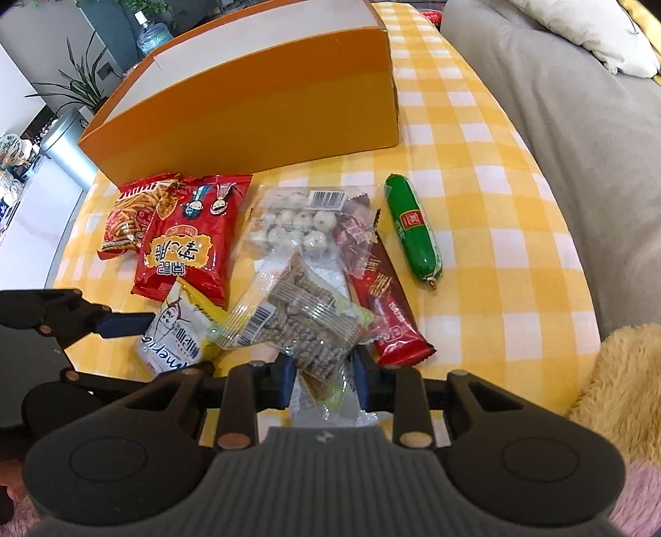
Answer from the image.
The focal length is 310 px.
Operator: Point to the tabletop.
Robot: (x=488, y=231)
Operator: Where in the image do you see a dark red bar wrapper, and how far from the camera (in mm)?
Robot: (x=388, y=306), 177 millimeters
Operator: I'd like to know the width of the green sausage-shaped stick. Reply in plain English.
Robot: The true width of the green sausage-shaped stick is 21 millimeters.
